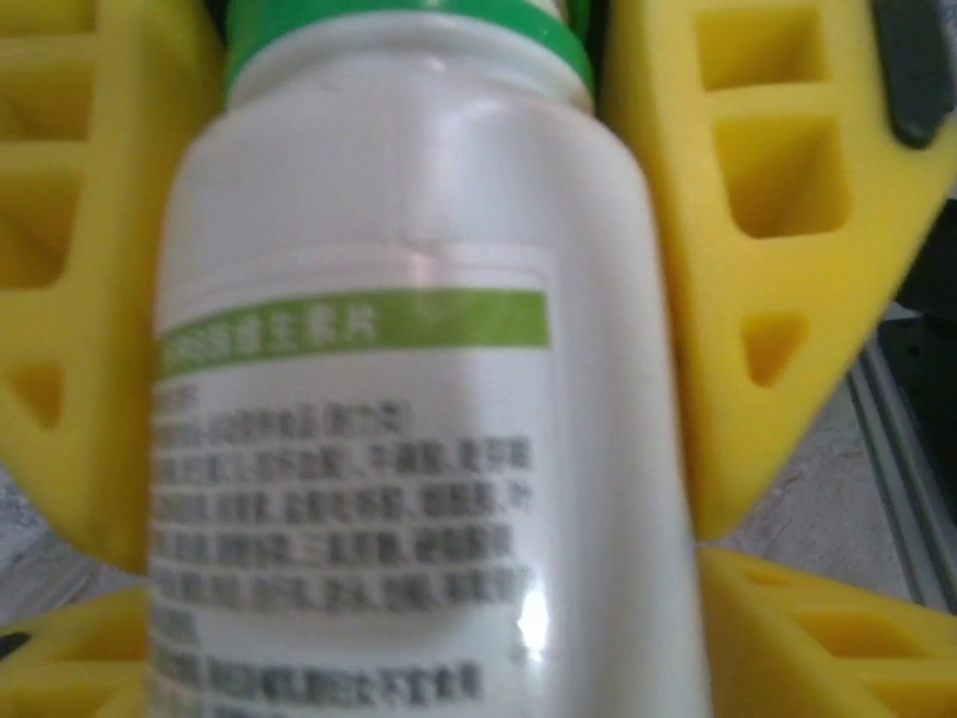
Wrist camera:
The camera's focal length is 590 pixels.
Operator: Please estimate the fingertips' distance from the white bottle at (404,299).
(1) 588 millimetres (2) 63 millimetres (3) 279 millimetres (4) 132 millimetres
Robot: 2
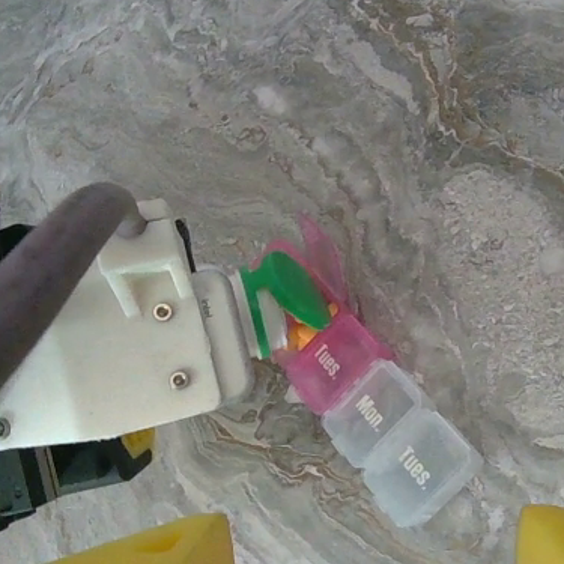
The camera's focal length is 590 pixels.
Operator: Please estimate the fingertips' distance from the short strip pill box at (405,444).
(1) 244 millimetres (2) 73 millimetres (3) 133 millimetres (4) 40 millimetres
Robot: 3
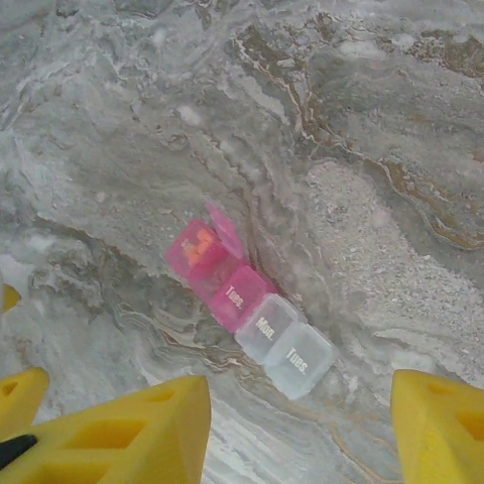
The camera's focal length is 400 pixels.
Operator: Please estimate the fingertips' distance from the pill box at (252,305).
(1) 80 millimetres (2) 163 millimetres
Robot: 2
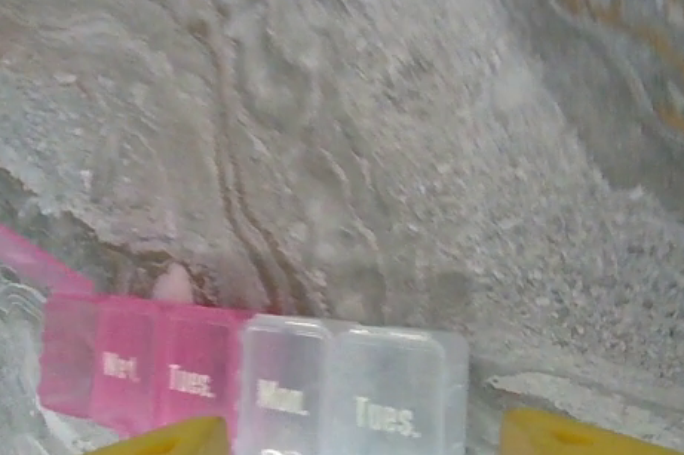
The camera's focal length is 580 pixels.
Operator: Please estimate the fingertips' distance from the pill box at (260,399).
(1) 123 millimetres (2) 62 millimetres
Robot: 2
